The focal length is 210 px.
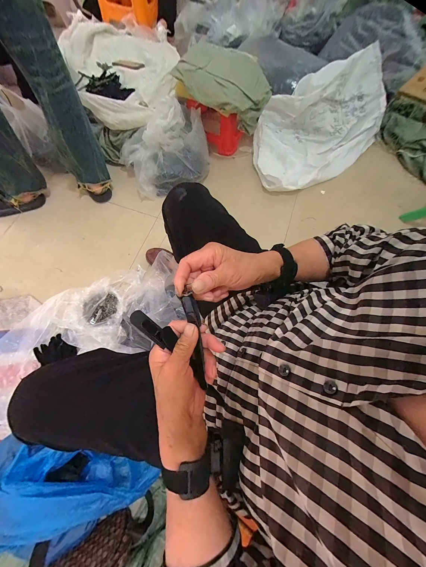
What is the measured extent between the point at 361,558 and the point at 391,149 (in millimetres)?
1621

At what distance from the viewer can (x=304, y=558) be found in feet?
0.497

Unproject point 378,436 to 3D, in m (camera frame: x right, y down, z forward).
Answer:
(0.119, 0.111, 0.150)

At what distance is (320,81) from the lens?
3.189ft

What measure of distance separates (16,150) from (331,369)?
119.3cm

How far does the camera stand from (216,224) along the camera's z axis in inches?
18.91

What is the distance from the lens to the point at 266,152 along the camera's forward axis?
110.9 cm

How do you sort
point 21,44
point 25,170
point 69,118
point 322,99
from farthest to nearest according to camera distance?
1. point 322,99
2. point 25,170
3. point 69,118
4. point 21,44

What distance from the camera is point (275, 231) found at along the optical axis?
1.143 meters

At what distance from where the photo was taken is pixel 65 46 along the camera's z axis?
1151mm

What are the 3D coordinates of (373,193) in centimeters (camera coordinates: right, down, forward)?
(85.1, -47.6, 109.6)

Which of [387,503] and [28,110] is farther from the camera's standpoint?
[28,110]

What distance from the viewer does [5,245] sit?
941 mm

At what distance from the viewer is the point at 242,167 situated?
112.1 cm

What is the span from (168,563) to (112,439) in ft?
0.571

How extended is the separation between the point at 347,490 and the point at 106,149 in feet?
4.568

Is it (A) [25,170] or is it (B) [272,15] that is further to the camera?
(B) [272,15]

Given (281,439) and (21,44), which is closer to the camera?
(281,439)

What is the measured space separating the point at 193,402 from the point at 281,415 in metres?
0.094

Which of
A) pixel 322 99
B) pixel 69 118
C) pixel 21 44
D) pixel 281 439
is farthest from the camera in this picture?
pixel 322 99

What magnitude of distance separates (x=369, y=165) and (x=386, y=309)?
1.335 metres

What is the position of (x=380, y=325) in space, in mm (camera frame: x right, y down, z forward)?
(163, 41, 202)

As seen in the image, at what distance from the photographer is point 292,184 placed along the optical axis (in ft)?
3.560
